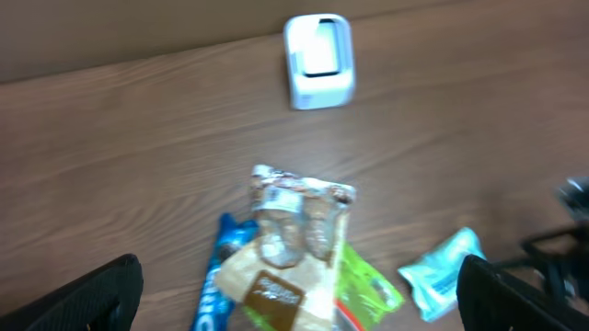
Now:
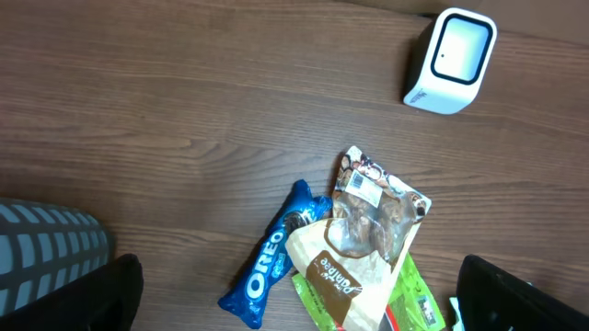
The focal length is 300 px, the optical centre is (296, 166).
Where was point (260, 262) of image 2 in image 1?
[205, 303]
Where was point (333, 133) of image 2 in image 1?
[243, 160]
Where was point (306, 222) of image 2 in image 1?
[238, 250]
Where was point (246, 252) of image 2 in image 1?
[195, 299]
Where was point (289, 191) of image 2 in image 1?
[218, 227]
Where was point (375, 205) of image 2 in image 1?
[298, 210]
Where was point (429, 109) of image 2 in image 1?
[323, 106]
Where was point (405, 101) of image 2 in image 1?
[298, 108]
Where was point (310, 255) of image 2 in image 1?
[247, 279]
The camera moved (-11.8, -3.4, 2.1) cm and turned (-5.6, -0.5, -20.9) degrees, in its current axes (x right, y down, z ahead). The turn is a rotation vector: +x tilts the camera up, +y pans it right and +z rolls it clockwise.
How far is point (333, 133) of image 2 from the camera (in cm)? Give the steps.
Match in image 1: (243, 160)
Lens distortion: small
With the camera's turn undone = (243, 160) rotated by (5.6, 0.5, 20.9) degrees = (256, 113)
Shift in x = 256 − 333 = -77 px
Pixels from centre = 256 − 296 = -40 px
Depth = (focal length × move right − pixels from centre × move ahead) / shift = (300 × (-11.8) − (-40) × 2.1) / (-77) = (-3540 − (-84)) / (-77) = -3456 / (-77) = 44.9 cm
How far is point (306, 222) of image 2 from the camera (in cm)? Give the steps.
Match in image 1: (238, 250)
Lens distortion: small
With the camera's turn undone = (238, 250) rotated by (5.6, 0.5, 20.9) degrees = (221, 195)
Shift in x = 221 − 306 = -85 px
Pixels from centre = 221 − 296 = -75 px
Depth = (focal length × move right − pixels from centre × move ahead) / shift = (300 × (-11.8) − (-75) × 2.1) / (-85) = (-3540 − (-157.5)) / (-85) = -3382.5 / (-85) = 39.8 cm
